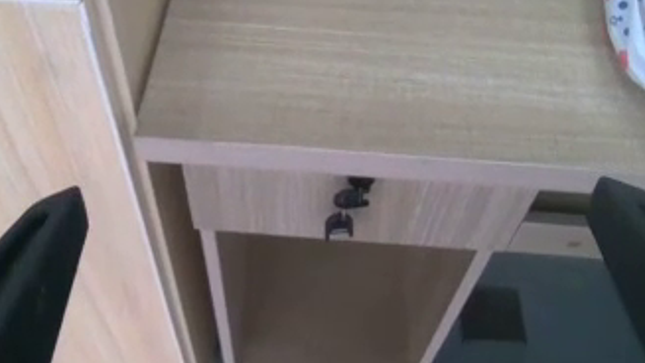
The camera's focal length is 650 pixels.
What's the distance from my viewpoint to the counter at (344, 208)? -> 50.6 centimeters.
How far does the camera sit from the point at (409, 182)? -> 51.5 centimeters.
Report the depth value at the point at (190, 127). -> 47.1 centimeters.
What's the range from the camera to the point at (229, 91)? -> 49.5 centimeters.
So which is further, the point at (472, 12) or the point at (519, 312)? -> The point at (519, 312).
